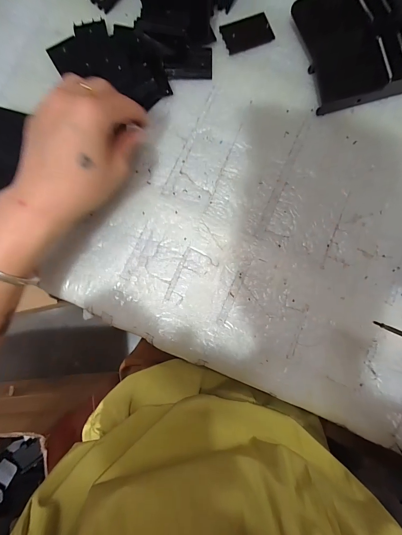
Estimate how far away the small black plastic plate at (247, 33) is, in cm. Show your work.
Edge pixels: (224, 41), (270, 26)
Physical size: about 5.6 cm
Size in pixels = sqrt((270 - 224)^2 + (41 - 26)^2) = 48 px
Focal length: about 270 px
Depth = focal length * physical size / size in pixels = 270 * 5.6 / 48 = 31.5 cm
